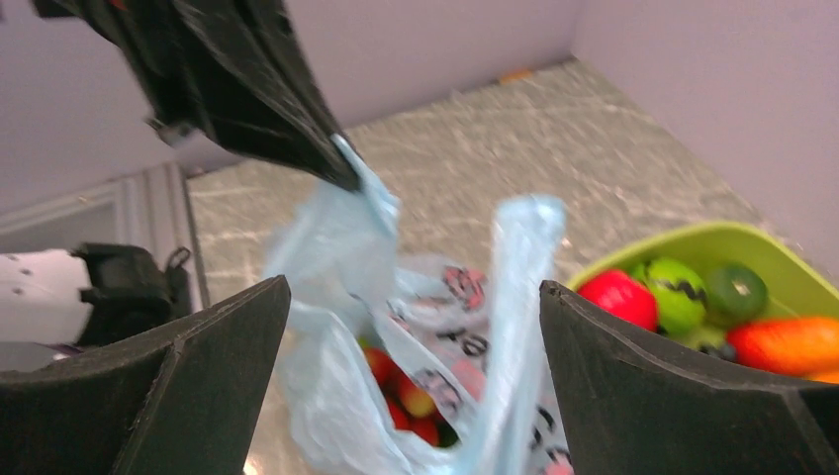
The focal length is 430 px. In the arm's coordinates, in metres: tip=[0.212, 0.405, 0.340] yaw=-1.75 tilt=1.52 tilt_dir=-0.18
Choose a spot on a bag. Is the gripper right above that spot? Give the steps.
Bag: at (452, 324)
Going straight down, the gripper lands at: (426, 441)
Error right in the picture ≈ 0.022 m
Error up in the picture ≈ 0.080 m
Picture right, in the arm's axes = (cos(yaw), sin(yaw)) = (cos(-1.75), sin(-1.75)) = (-0.178, -0.984)
Picture up, in the arm's axes = (-sin(yaw), cos(yaw)) = (0.984, -0.178)
Move = error right × picture right + error up × picture up = 0.022 × (-0.178, -0.984) + 0.080 × (0.984, -0.178) = (0.075, -0.036) m
Goal = tip + move = (0.212, 0.405) + (0.075, -0.036) = (0.287, 0.369) m
Length of the move = √(0.075² + (-0.036)²) = 0.083 m
Lined up (within 0.02 m)? 0.083 ≥ 0.02, so no
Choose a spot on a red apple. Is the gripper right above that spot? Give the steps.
Red apple: at (609, 291)
Going straight down, the gripper lands at: (426, 441)
Error right in the picture ≈ 0.171 m
Error up in the picture ≈ 0.127 m
Picture right, in the arm's axes = (cos(yaw), sin(yaw)) = (cos(-1.75), sin(-1.75)) = (-0.178, -0.984)
Picture up, in the arm's axes = (-sin(yaw), cos(yaw)) = (0.984, -0.178)
Move = error right × picture right + error up × picture up = 0.171 × (-0.178, -0.984) + 0.127 × (0.984, -0.178) = (0.095, -0.191) m
Goal = tip + move = (0.212, 0.405) + (0.095, -0.191) = (0.307, 0.214) m
Length of the move = √(0.095² + (-0.191)²) = 0.213 m
Lined up (within 0.02 m)? 0.213 ≥ 0.02, so no
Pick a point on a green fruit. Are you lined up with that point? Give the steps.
Green fruit: at (674, 284)
Going straight down, the gripper lands at: (426, 441)
Error right in the picture ≈ 0.245 m
Error up in the picture ≈ 0.144 m
Picture right, in the arm's axes = (cos(yaw), sin(yaw)) = (cos(-1.75), sin(-1.75)) = (-0.178, -0.984)
Picture up, in the arm's axes = (-sin(yaw), cos(yaw)) = (0.984, -0.178)
Move = error right × picture right + error up × picture up = 0.245 × (-0.178, -0.984) + 0.144 × (0.984, -0.178) = (0.098, -0.267) m
Goal = tip + move = (0.212, 0.405) + (0.098, -0.267) = (0.310, 0.138) m
Length of the move = √(0.098² + (-0.267)²) = 0.284 m
Lined up (within 0.02 m)? 0.284 ≥ 0.02, so no
